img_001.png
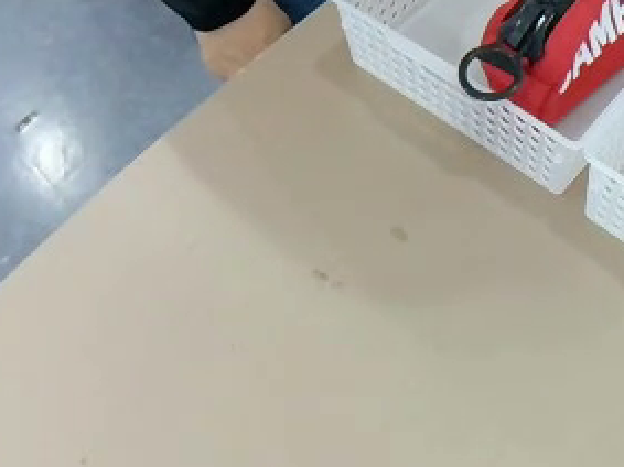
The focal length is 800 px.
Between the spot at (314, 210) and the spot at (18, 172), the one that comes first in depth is the spot at (314, 210).
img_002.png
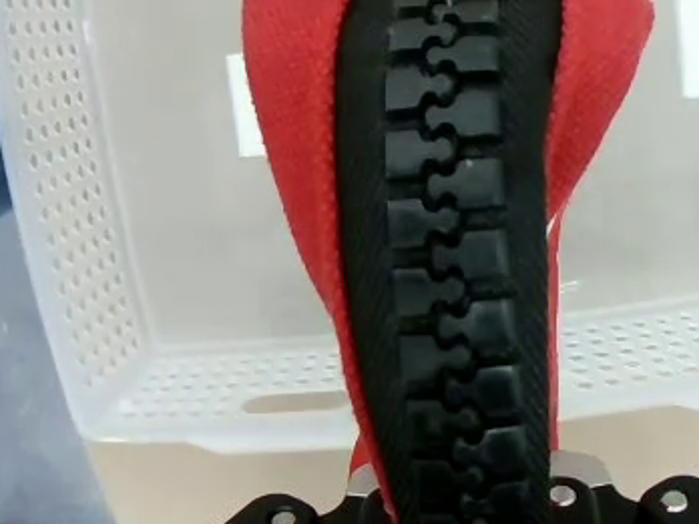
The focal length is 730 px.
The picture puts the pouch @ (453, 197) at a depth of 3.1 inches.
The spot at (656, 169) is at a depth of 12.8 inches.
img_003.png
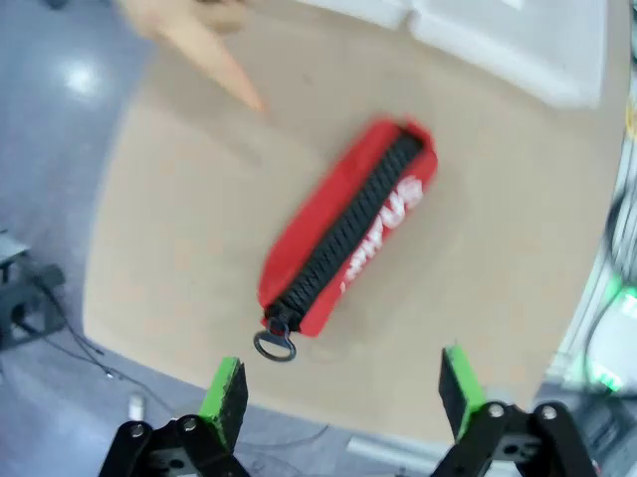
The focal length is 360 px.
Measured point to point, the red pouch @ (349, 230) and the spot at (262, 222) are 5.1 inches apart.
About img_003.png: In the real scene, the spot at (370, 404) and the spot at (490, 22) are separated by 18.4 inches, point to point.
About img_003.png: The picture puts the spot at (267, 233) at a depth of 14.4 inches.
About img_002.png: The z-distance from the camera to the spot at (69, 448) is 61.2 inches.
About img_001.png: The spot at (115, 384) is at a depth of 19.4 inches.
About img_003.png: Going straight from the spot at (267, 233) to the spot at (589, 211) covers 15.2 inches.
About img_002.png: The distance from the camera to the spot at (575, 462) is 4.8 inches.
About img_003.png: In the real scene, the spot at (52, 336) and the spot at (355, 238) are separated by 68.9 inches, point to point.
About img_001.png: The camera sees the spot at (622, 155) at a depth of 19.6 inches.
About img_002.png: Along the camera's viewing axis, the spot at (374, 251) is 3.3 inches out.
